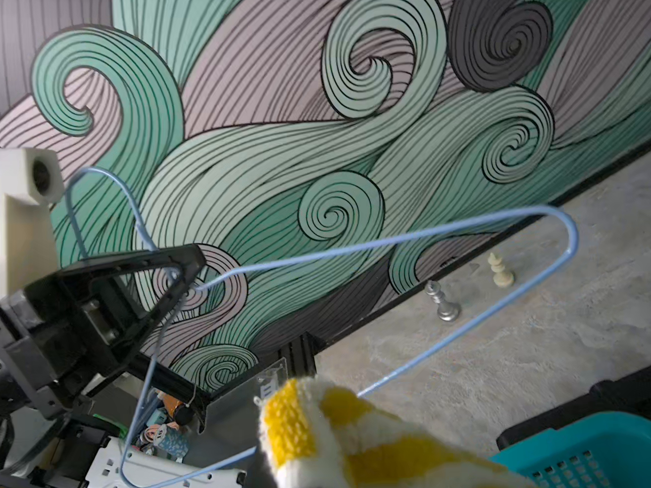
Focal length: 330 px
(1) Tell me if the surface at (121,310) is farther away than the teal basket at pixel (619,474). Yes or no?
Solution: No.
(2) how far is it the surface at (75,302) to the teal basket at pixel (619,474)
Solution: 44.5 cm.
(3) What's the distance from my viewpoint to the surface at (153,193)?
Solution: 46.3 cm.
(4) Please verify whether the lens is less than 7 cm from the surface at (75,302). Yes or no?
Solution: No.
